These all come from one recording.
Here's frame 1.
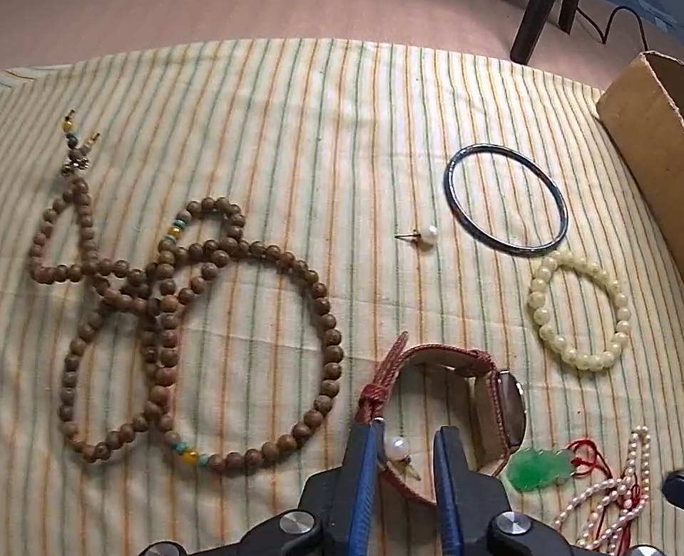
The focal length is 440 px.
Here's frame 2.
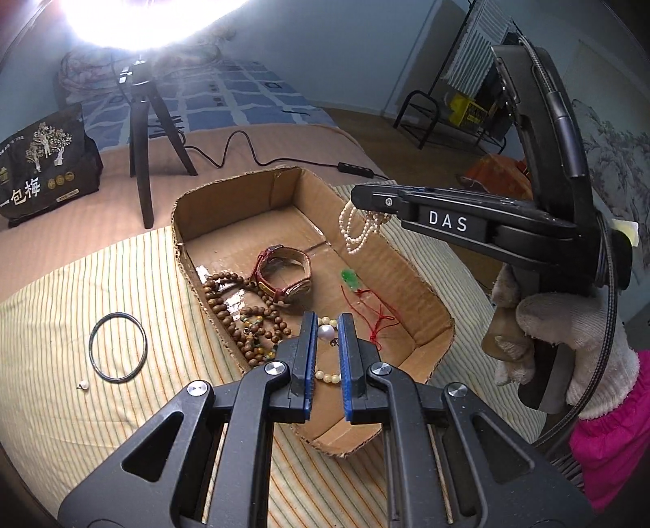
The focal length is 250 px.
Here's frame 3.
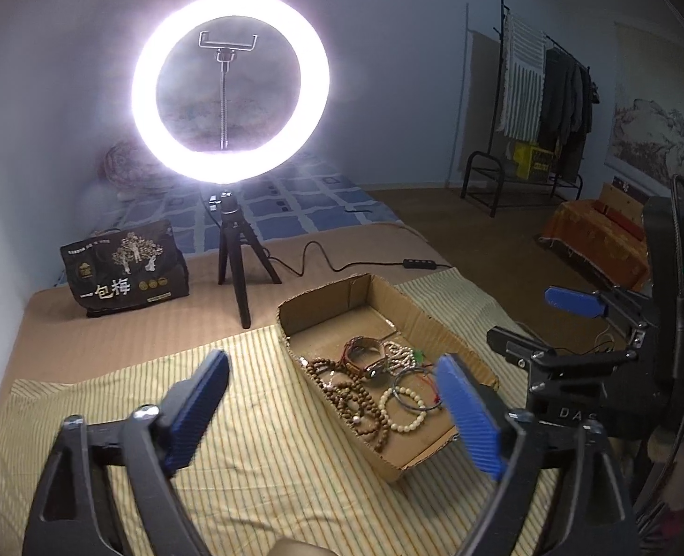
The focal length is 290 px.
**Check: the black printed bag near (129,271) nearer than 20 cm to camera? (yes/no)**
No

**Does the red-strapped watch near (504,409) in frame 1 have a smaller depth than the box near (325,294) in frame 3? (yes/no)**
Yes

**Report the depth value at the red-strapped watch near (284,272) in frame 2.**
25.9 cm

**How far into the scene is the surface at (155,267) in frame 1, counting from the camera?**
16.1 cm

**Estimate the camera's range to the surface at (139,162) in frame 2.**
21.4 cm

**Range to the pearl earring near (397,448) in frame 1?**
14.3 cm

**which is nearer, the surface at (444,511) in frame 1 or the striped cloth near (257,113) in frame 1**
The surface at (444,511) in frame 1

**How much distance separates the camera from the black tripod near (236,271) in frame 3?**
40.6 cm

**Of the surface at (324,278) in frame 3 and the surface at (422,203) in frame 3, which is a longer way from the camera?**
The surface at (422,203) in frame 3

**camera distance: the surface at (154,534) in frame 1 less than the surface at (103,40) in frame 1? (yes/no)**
Yes

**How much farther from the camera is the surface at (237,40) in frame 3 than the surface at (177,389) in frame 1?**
8.0 cm

